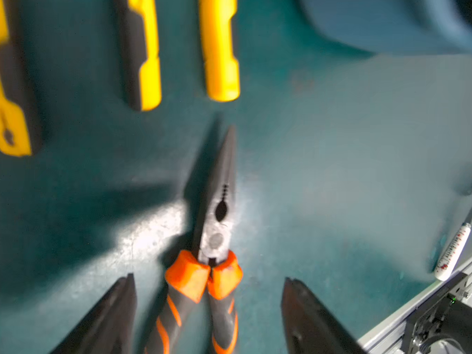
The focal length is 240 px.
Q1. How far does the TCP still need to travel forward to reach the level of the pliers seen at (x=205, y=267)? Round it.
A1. approximately 2 centimeters

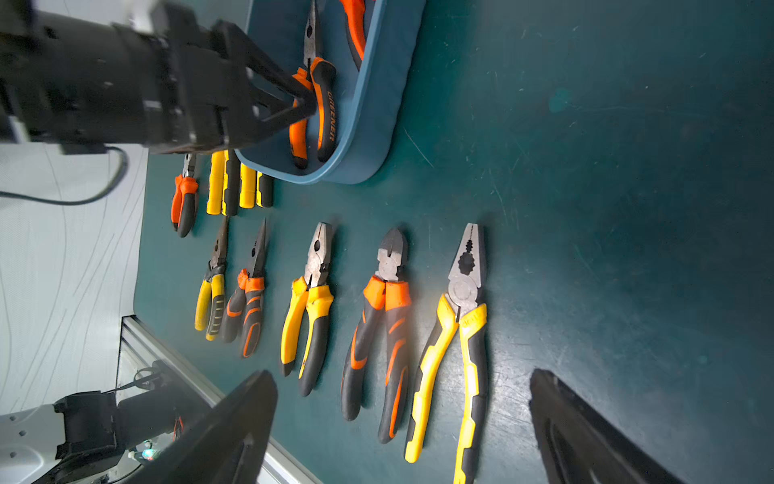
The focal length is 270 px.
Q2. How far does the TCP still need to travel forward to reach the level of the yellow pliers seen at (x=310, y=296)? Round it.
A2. approximately 15 centimeters

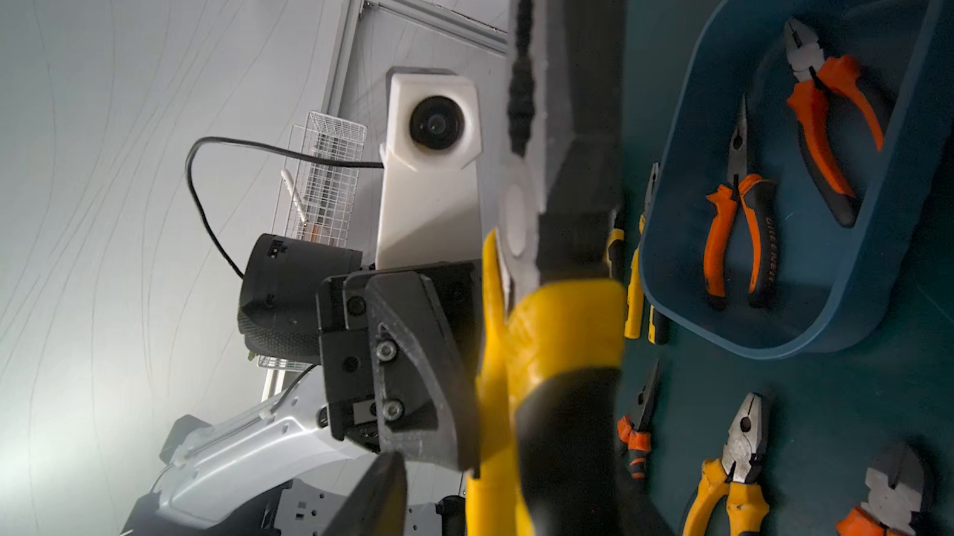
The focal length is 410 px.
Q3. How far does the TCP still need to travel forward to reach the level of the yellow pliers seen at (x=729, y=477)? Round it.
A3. approximately 13 centimeters

